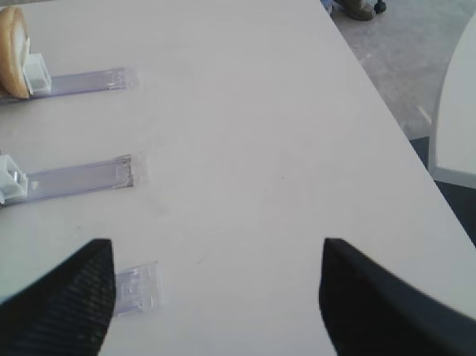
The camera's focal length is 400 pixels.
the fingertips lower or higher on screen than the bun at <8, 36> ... Lower.
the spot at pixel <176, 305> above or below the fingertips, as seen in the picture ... Below.
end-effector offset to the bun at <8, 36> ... 211 millimetres left / 56 millimetres up / 330 millimetres forward.
